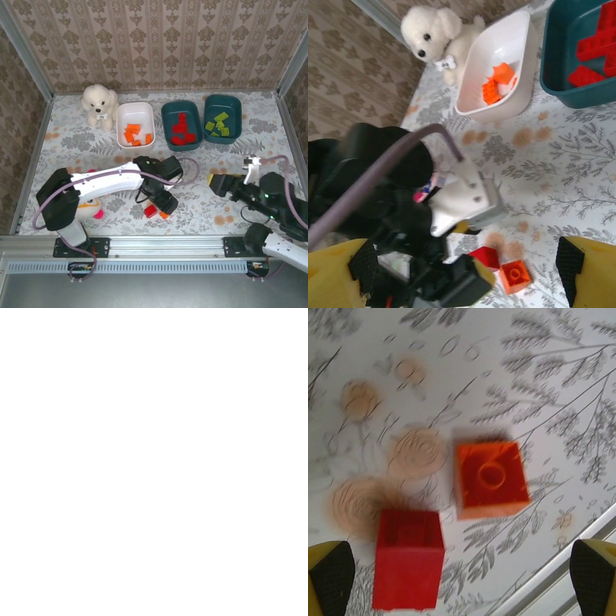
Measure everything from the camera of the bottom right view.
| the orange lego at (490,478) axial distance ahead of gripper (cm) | 5.0 |
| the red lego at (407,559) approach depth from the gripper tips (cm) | 2.8 |
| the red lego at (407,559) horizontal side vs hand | left |
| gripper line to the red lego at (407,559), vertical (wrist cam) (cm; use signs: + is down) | 3.3 |
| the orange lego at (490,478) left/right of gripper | right |
